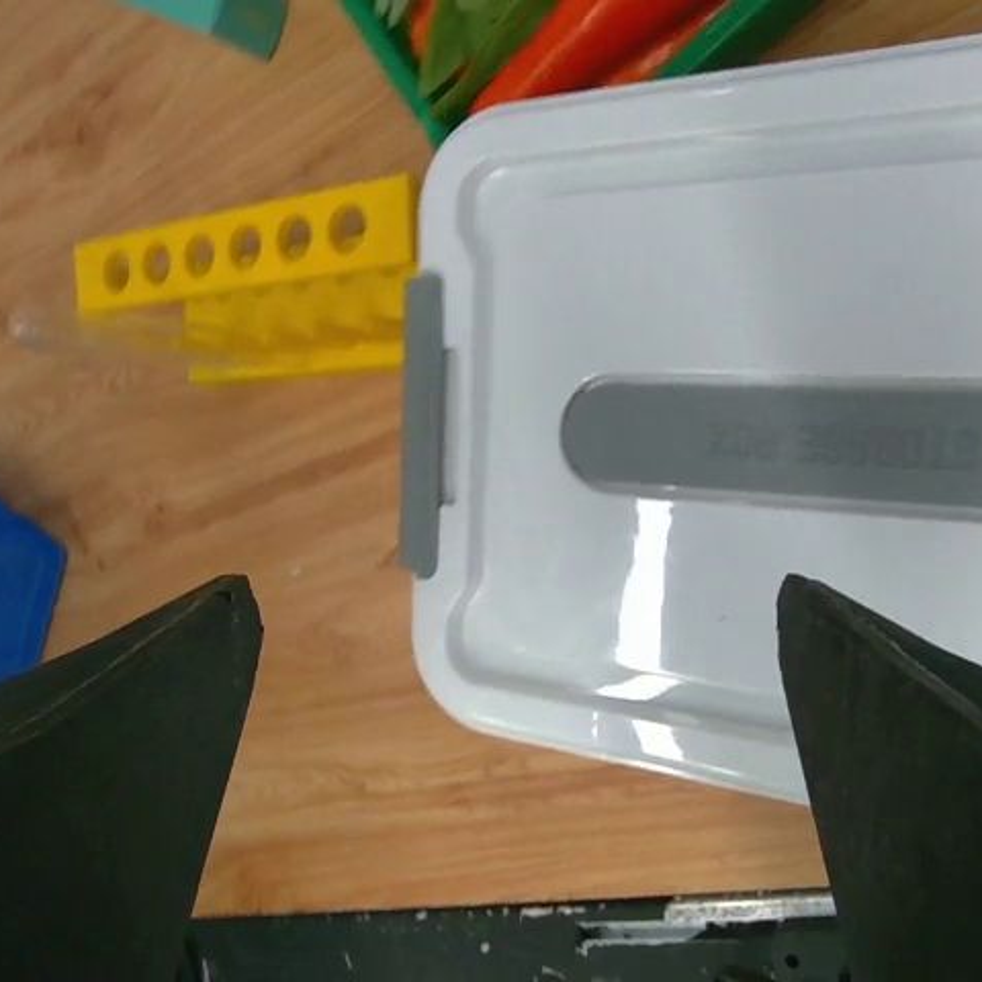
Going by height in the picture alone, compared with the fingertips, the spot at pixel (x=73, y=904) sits lower.
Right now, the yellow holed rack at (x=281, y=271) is 31.1 centimeters from the gripper tips.
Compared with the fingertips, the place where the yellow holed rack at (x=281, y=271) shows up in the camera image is higher.
